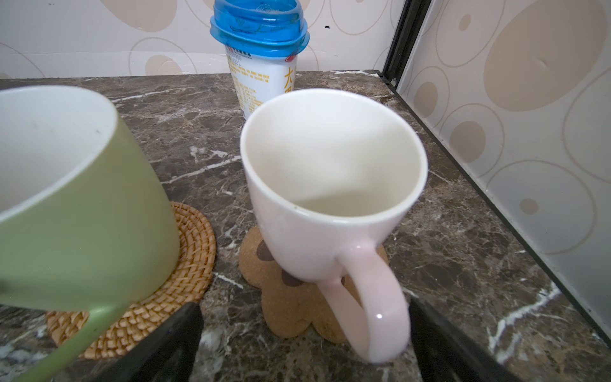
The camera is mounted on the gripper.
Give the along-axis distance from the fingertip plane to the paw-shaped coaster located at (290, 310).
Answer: 3.5 centimetres in the pointing direction.
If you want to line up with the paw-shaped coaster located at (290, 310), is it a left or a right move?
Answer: Left, no doubt.
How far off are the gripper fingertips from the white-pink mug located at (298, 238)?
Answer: Estimated at 3.5 centimetres.
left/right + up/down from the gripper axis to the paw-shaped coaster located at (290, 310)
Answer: Shift 1.0 centimetres to the left and 4.8 centimetres down.
